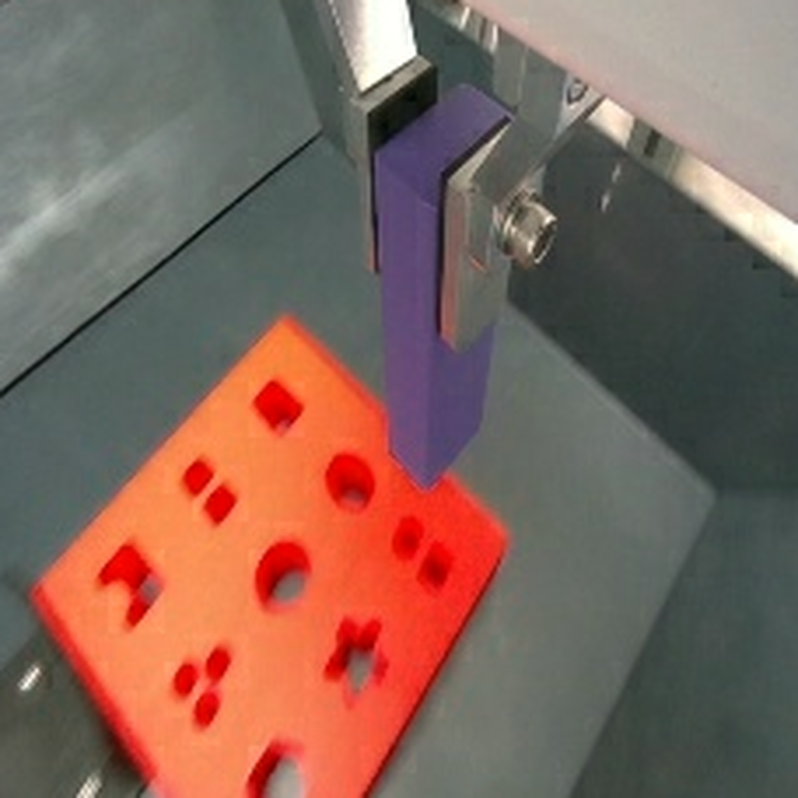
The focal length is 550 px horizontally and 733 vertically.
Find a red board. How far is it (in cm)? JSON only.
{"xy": [267, 603], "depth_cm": 39.0}
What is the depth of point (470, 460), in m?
0.46
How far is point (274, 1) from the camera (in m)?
0.58
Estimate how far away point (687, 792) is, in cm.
31.8
